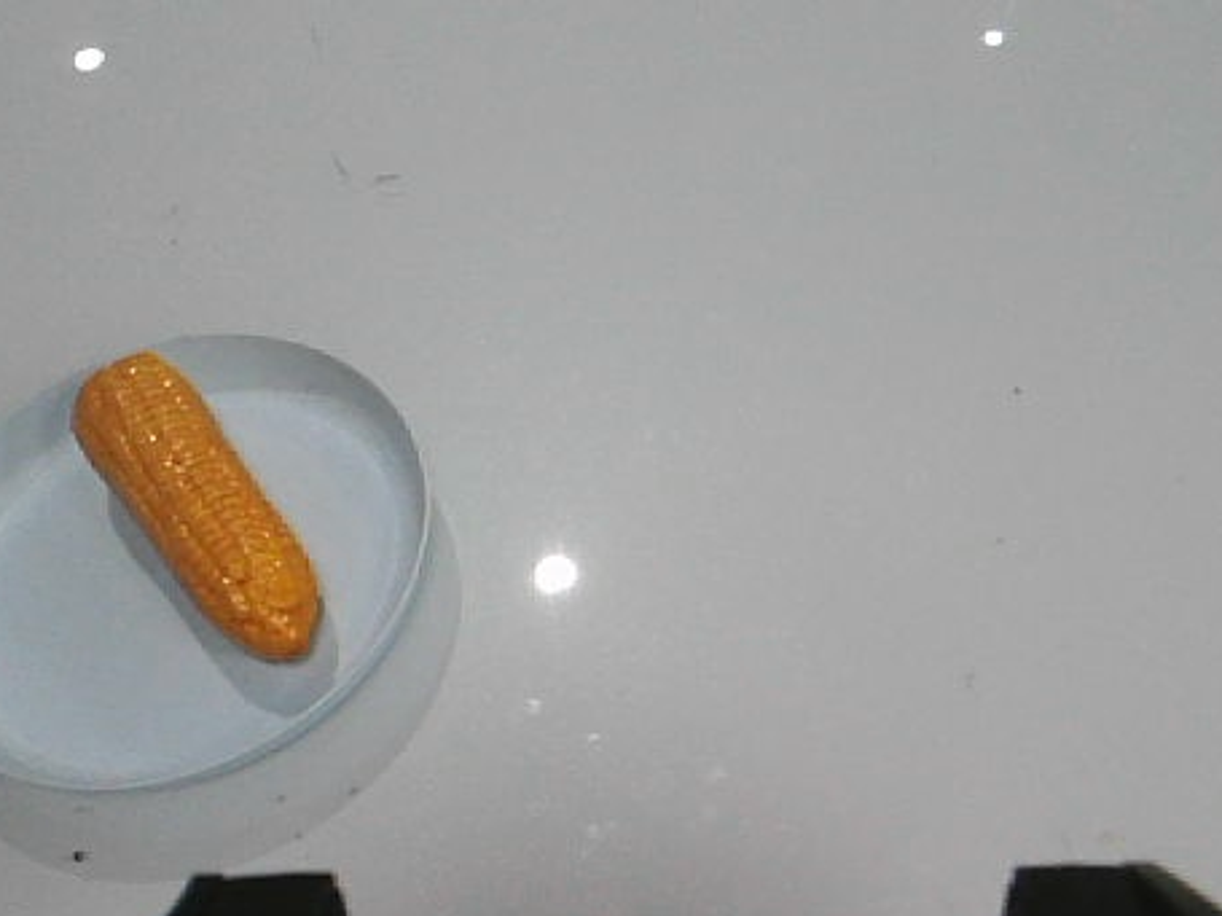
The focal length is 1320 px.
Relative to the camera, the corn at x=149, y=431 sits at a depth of 449 mm.
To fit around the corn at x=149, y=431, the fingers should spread 39 mm.
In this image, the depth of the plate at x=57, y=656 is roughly 458 mm.
